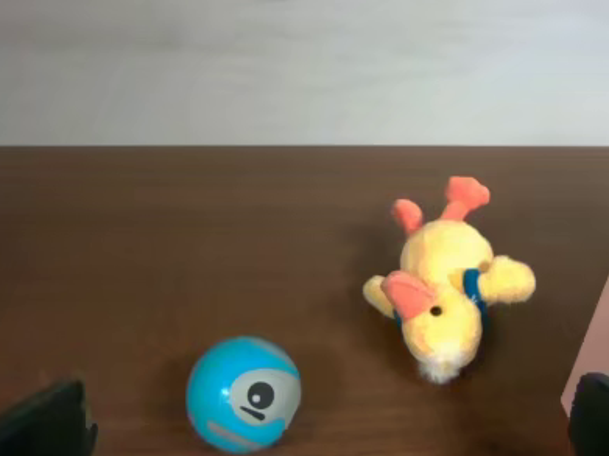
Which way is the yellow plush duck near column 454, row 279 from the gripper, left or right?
right
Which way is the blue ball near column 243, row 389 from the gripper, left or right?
left
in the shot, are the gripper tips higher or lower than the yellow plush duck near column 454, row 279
lower
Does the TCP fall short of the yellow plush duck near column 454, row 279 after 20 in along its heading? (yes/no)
no
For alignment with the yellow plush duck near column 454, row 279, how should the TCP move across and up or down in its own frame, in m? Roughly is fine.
0.08 right; 0.10 down
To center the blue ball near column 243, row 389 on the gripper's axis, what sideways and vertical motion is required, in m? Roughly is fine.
0.04 left; 0.10 down
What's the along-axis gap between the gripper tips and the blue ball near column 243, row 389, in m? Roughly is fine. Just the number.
0.11
